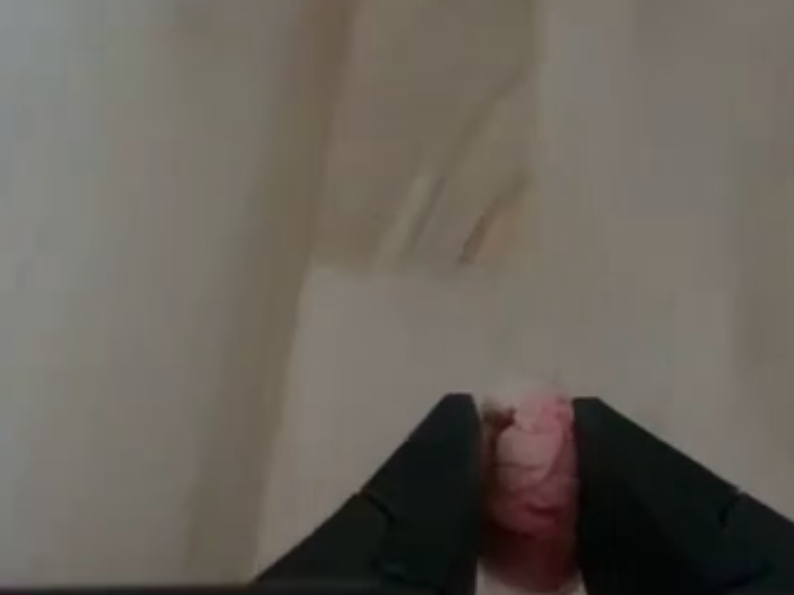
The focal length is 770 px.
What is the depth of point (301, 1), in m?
0.20
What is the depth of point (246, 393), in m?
0.16
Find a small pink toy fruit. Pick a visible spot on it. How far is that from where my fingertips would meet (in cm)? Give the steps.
Where the fingertips would meet: pixel (523, 440), depth ≈ 11.0 cm
Small pink toy fruit: pixel (528, 494), depth ≈ 9.5 cm
Ahead = object depth - fingertip depth = 9.5 - 11.0 = -1.5 cm
Right of the fingertips ≈ -0.1 cm
Down from the fingertips ≈ 0.4 cm
Straight-line distance = sqrt(ahead^2 + right^2 + down^2) = sqrt((-1.5)^2 + (-0.1)^2 + 0.4^2) = 1.6 cm
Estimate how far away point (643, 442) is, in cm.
8.9
